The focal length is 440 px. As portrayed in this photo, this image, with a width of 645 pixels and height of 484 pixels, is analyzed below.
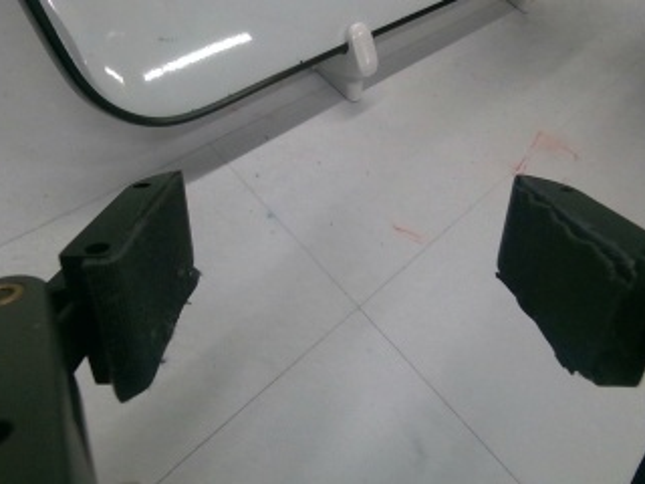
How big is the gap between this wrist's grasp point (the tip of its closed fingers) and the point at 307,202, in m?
0.075

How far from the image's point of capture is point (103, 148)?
0.173 m

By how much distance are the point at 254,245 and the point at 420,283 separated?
6.7 cm

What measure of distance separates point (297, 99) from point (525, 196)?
0.140 meters

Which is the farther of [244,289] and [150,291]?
[244,289]

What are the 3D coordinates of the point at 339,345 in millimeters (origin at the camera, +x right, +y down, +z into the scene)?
(6, 37, 154)

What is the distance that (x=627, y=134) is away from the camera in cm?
25.6

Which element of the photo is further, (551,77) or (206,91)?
(551,77)

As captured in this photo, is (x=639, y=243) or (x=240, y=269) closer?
(x=639, y=243)

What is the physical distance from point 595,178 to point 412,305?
13.8 cm

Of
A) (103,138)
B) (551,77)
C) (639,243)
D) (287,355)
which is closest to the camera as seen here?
(639,243)

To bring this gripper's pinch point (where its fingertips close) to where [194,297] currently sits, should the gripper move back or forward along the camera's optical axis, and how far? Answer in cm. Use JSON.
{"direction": "forward", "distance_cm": 4.4}

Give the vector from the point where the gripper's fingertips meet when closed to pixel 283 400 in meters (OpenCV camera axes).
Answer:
(-0.017, 0.056, 0.033)

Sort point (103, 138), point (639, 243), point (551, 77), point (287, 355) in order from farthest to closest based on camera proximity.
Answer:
point (551, 77) → point (103, 138) → point (287, 355) → point (639, 243)

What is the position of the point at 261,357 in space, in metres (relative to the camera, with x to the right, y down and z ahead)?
(-0.021, 0.039, 0.146)

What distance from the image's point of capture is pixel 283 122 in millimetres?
200

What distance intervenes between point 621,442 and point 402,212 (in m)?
0.119

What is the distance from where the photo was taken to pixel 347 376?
150 millimetres

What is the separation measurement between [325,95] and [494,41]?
13.1cm

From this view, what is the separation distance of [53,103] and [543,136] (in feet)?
0.780

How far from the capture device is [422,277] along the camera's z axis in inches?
6.94

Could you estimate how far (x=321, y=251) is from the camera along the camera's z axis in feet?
0.564

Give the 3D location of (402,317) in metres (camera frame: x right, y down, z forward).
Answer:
(0.030, 0.029, 0.165)

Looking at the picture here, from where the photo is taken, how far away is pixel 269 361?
146 mm

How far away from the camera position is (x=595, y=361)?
0.259 ft

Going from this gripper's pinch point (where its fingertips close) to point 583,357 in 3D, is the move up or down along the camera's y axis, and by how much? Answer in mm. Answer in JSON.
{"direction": "down", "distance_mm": 26}

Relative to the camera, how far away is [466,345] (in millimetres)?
165
